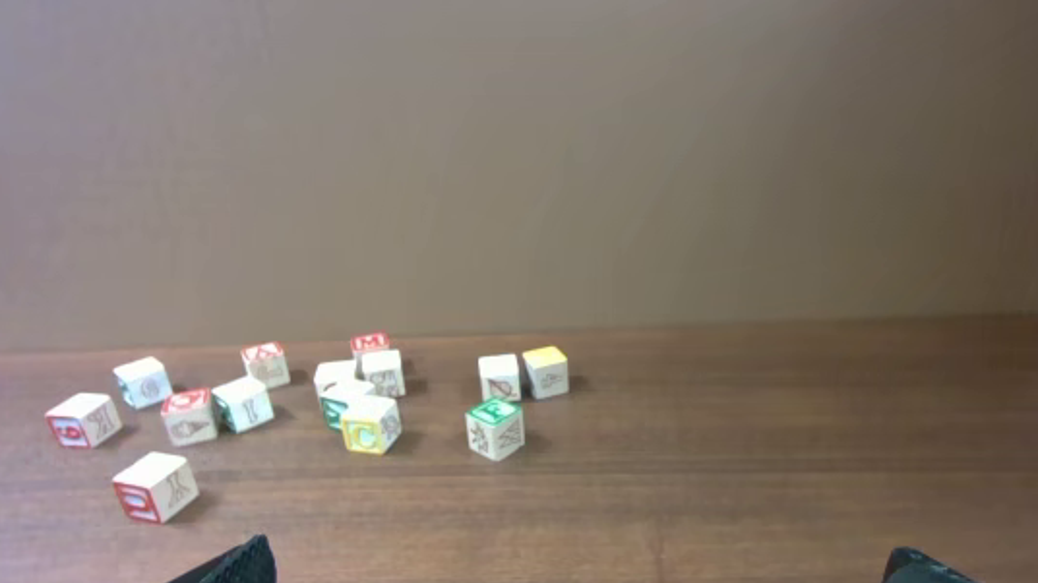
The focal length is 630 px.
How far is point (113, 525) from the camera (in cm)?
38.6
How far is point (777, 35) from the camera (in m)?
0.53
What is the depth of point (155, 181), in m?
0.56
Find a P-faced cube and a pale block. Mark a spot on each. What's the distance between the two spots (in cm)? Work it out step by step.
P-faced cube: pixel (82, 419), depth ≈ 45.9 cm
Pale block: pixel (142, 376), depth ≈ 51.3 cm
Difference across the image ≈ 3.0 cm
Depth difference = 51.3 - 45.9 = 5.4 cm
Straight-line distance = √(difference across the image² + depth difference²) = √(3.0² + 5.4²) = 6.2 cm
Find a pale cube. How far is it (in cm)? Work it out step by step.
Pixel: (241, 398)
Edge pixels: (234, 380), (253, 426)
Size in pixels = √((253 - 234)² + (426 - 380)²) = 50 px
Physical size ≈ 3.9 cm
Depth = focal length × physical size / size in pixels = 630 × 3.9 / 50 = 49.1 cm
